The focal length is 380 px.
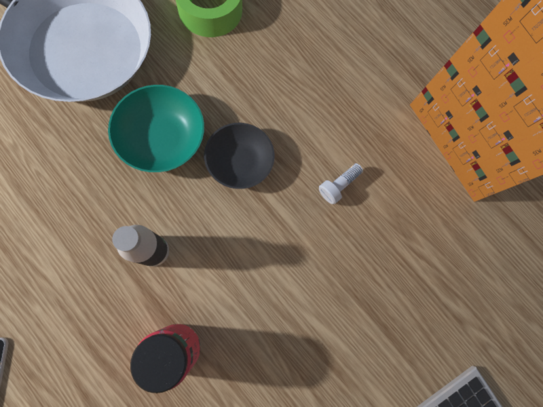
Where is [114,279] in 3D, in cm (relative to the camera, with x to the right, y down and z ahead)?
(-23.9, 11.5, 58.3)

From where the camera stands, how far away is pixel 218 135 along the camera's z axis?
2.034 feet

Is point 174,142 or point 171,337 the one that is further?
point 174,142

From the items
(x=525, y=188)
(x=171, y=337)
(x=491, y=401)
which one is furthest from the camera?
(x=525, y=188)

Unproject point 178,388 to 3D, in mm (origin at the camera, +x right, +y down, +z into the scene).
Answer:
(-134, 267, 555)

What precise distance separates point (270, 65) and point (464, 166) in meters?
0.37

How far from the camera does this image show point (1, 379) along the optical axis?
0.54 metres

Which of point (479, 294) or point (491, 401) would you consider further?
point (479, 294)

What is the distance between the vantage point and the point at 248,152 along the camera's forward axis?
2.093 ft

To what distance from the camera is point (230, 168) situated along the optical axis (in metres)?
0.63

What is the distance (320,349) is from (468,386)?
0.23m

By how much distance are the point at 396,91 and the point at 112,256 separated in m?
0.55

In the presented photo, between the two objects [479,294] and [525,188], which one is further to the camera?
[525,188]

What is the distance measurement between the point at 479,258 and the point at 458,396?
21.4 cm

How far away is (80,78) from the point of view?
648 mm

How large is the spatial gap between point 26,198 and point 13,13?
307 mm

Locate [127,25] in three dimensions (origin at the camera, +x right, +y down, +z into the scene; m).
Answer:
(-0.254, -0.314, 0.677)

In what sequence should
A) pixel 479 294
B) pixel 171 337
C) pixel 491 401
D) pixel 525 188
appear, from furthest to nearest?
pixel 525 188 > pixel 479 294 > pixel 491 401 > pixel 171 337

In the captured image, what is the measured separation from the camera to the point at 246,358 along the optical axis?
57.0 centimetres

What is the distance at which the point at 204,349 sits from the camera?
569mm

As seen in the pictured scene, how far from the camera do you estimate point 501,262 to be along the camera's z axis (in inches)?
24.75

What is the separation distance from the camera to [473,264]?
0.62 meters

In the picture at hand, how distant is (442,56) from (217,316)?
60.8cm
